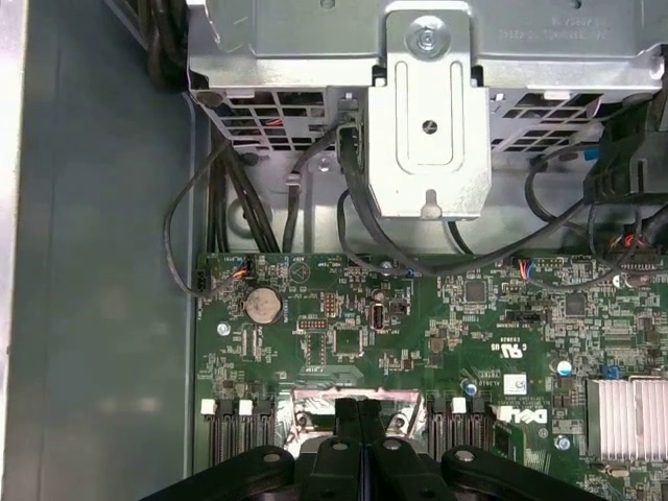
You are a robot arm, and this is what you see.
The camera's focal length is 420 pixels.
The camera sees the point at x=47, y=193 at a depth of 10.9 cm.
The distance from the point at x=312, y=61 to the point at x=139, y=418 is 16.8 cm.
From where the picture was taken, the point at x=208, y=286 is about 24.1 cm away.
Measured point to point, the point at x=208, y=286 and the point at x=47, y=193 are 13.6 cm apart.
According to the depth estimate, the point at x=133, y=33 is 16.9 cm from the camera.
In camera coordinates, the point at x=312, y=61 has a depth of 16.7 cm.
